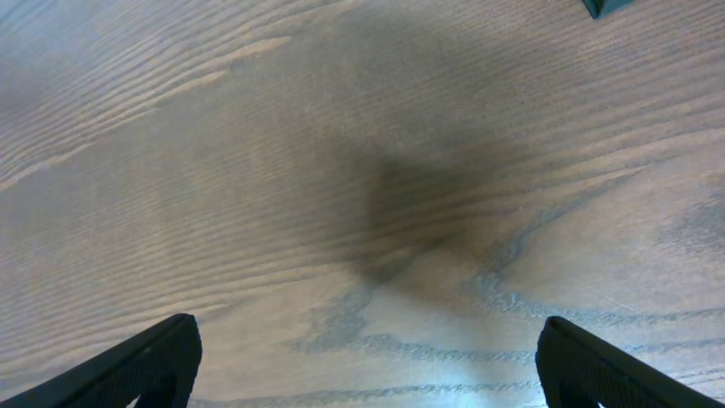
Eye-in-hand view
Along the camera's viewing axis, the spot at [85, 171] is 33.0 centimeters out.
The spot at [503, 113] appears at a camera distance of 22.0 centimeters.
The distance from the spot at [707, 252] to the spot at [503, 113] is 12.3 centimeters.
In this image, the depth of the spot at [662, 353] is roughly 17.8 centimeters.
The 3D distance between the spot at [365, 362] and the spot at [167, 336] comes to 16.2 centimeters.
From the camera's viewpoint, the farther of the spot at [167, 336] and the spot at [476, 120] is the spot at [476, 120].
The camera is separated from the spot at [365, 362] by 22.2 centimeters.
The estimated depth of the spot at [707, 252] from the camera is 17.9 centimeters.
